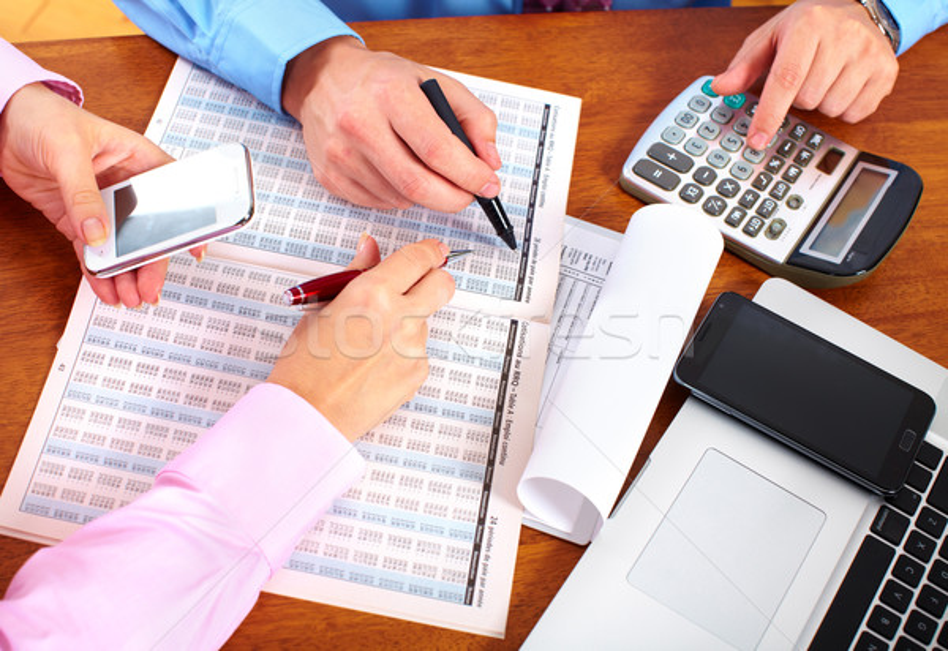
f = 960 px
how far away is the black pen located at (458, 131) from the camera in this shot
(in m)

The black pen located at (458, 131) lies at roughly 0.56 m from the camera.

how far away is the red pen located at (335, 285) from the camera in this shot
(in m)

The red pen located at (335, 285) lies at roughly 0.53 m from the camera.

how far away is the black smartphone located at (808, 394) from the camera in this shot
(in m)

The black smartphone located at (808, 394) lies at roughly 0.53 m from the camera.

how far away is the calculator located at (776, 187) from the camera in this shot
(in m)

The calculator located at (776, 187) lies at roughly 0.59 m from the camera.

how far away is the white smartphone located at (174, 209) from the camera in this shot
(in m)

The white smartphone located at (174, 209) lies at roughly 0.52 m from the camera.

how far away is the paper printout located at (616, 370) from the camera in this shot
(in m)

The paper printout located at (616, 370) lies at roughly 0.51 m from the camera.

